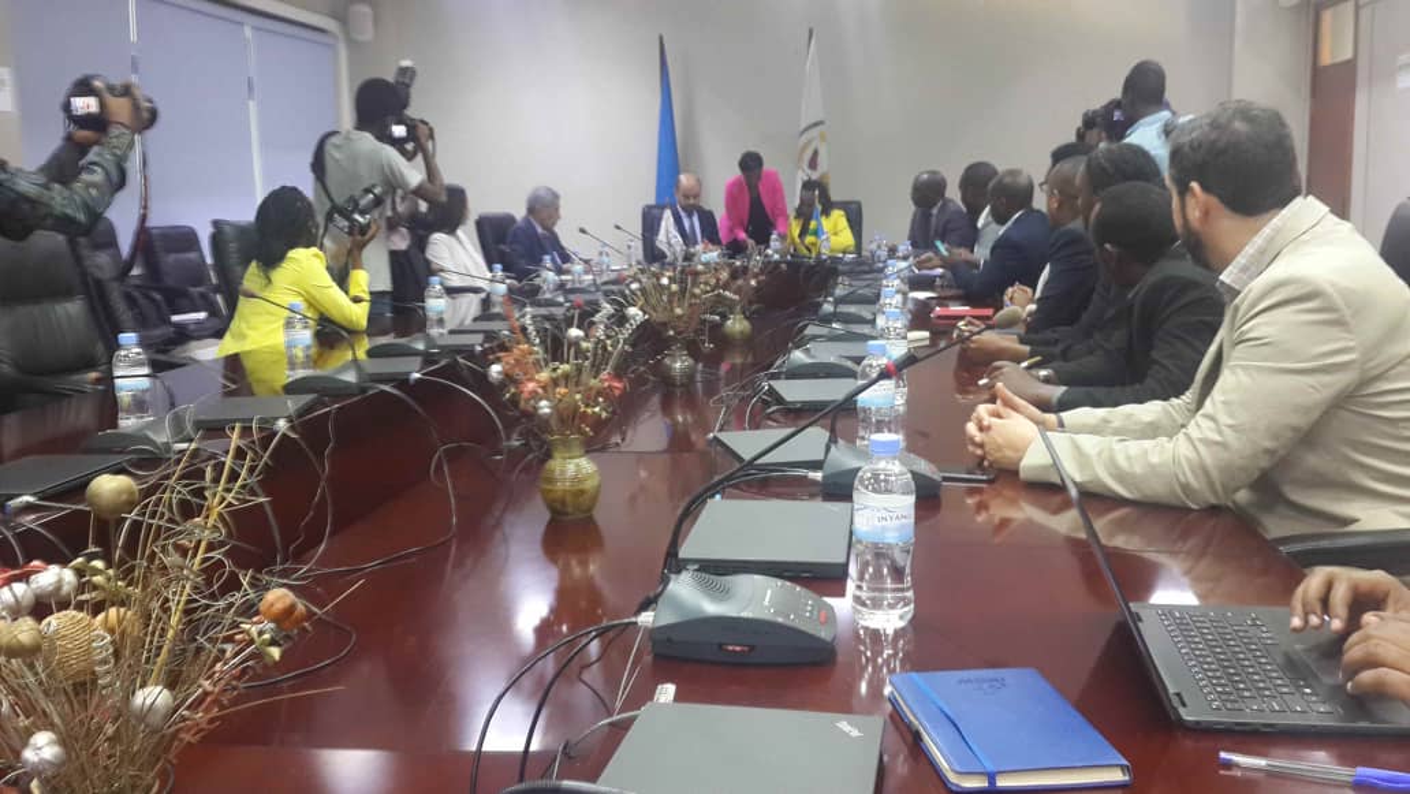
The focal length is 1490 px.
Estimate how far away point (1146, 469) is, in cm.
229.7
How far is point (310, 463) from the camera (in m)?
2.396
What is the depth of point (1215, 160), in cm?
242.6
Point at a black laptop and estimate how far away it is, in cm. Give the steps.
Location: (769, 537)
Edge pixels: (686, 539), (850, 537)
Apparent size = sqrt((850 - 686)**2 + (539 - 537)**2) = 164 px
Physical size ~ 22.6 cm
Depth = focal length * physical size / apparent size = 1490 * 22.6 / 164 = 205.3 cm
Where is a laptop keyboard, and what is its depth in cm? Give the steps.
Location: (1239, 664)
Edge pixels: (1156, 610), (1328, 716)
Apparent size = sqrt((1328 - 1156)**2 + (716 - 610)**2) = 202 px
Physical size ~ 22.8 cm
Depth = focal length * physical size / apparent size = 1490 * 22.8 / 202 = 168.2 cm
